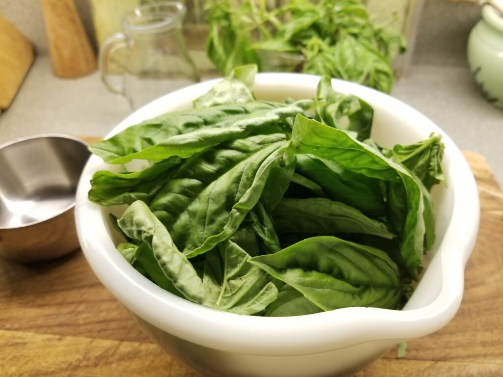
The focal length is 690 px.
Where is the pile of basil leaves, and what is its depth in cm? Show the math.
Location: (272, 203)
Endpoints: (91, 183), (433, 221)
Size in pixels = √((433 - 91)² + (221 - 183)²) = 344 px
Real size ≈ 15.8 cm
Depth = focal length × real size / size in pixels = 690 × 15.8 / 344 = 31.7 cm
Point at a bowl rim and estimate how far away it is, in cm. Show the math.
Location: (293, 326)
Endpoints: (90, 263), (464, 263)
Size in pixels = 464 - 90 = 374 px
Real size ≈ 15.7 cm
Depth = focal length × real size / size in pixels = 690 × 15.7 / 374 = 29.0 cm
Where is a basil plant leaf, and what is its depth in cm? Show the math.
Location: (185, 131)
Endpoints: (93, 152), (309, 103)
Size in pixels = √((309 - 93)² + (152 - 103)²) = 221 px
Real size ≈ 10.8 cm
Depth = focal length × real size / size in pixels = 690 × 10.8 / 221 = 33.7 cm
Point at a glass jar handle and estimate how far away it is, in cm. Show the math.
Location: (106, 60)
Endpoints: (111, 91), (112, 35)
Size in pixels = √((112 - 111)² + (91 - 35)²) = 56 px
Real size ≈ 4.7 cm
Depth = focal length × real size / size in pixels = 690 × 4.7 / 56 = 57.9 cm
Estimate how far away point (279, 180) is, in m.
0.314
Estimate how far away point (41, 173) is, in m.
0.513
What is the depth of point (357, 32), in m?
0.524
